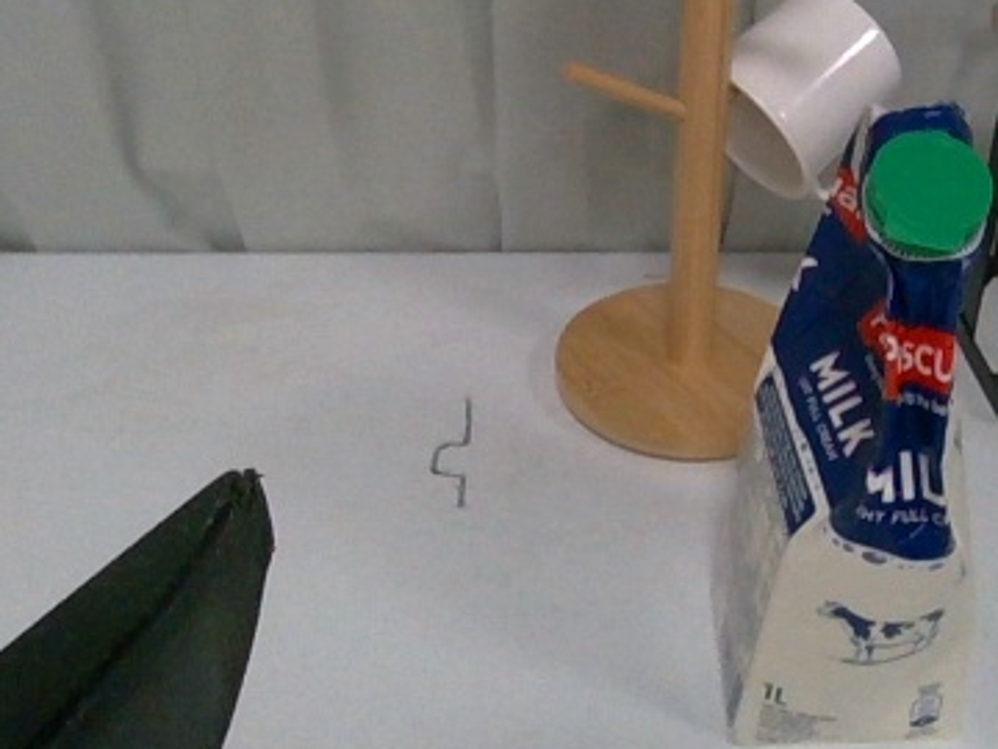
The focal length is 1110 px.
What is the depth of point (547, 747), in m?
0.365
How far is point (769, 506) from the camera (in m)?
0.340
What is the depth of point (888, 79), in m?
0.476
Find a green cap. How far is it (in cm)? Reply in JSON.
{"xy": [927, 190], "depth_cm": 26.6}
